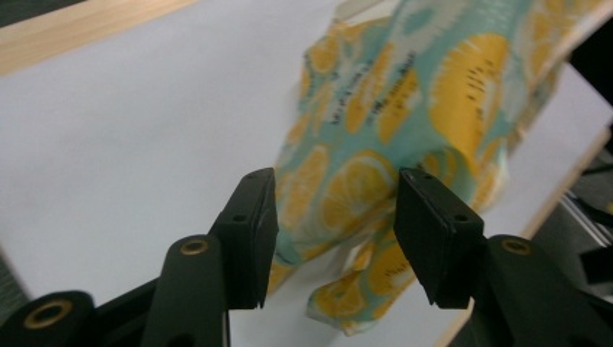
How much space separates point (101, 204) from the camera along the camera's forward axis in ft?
1.012

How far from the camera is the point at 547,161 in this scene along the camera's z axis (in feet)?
1.529

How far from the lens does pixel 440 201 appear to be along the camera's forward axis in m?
0.081

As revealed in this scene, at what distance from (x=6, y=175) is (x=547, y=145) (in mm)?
679

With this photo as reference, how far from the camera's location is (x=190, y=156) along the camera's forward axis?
0.343 m

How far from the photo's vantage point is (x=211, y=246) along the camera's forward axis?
0.068 meters

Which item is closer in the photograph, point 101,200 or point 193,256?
point 193,256

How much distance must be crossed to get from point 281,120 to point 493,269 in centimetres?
33.8

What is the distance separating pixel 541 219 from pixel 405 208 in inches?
17.84

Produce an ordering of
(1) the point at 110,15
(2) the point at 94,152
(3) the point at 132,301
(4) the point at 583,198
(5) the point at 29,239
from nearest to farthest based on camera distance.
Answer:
1. (3) the point at 132,301
2. (5) the point at 29,239
3. (2) the point at 94,152
4. (1) the point at 110,15
5. (4) the point at 583,198

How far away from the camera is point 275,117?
1.251 feet

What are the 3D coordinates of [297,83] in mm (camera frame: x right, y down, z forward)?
(-12, -116, 403)

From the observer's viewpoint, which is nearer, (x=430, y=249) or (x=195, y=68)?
(x=430, y=249)

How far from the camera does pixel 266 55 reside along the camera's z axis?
40.6 centimetres

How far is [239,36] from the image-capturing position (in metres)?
0.405

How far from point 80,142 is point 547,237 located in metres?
0.670

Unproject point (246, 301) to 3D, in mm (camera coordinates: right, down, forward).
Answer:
(-15, 31, 76)

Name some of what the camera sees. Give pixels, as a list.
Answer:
- bag (405, 109)
